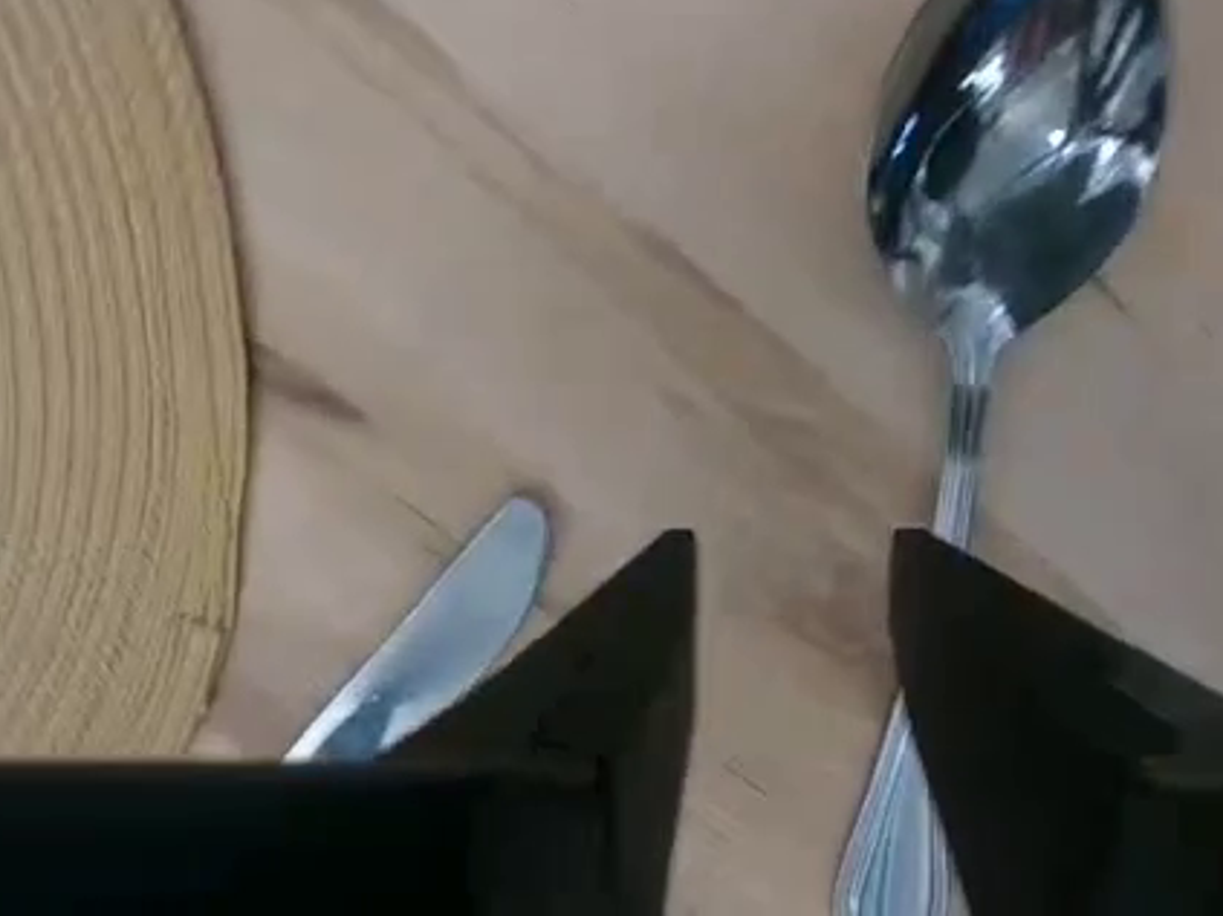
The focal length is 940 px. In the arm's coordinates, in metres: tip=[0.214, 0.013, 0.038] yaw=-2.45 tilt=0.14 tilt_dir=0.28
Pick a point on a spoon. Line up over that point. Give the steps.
Spoon: pixel (1019, 65)
Going straight down, the gripper lands at: (807, 430)
Offset right in the image ≈ 0.025 m
Offset up in the image ≈ 0.056 m
Image right, in the arm's axes = (cos(yaw), sin(yaw)) = (cos(-2.45), sin(-2.45)) = (-0.770, -0.638)
Image up, in the arm's axes = (-sin(yaw), cos(yaw)) = (0.638, -0.770)
Move = offset right × image right + offset up × image up = 0.025 × (-0.770, -0.638) + 0.056 × (0.638, -0.770) = (0.016, -0.059) m
Target = tip + move = (0.214, 0.013) + (0.016, -0.059) = (0.230, -0.046) m
Distance to move = √(0.016² + (-0.059)²) = 0.061 m
Lined up before the move (within 0.02 m)? 0.061 ≥ 0.02, so no
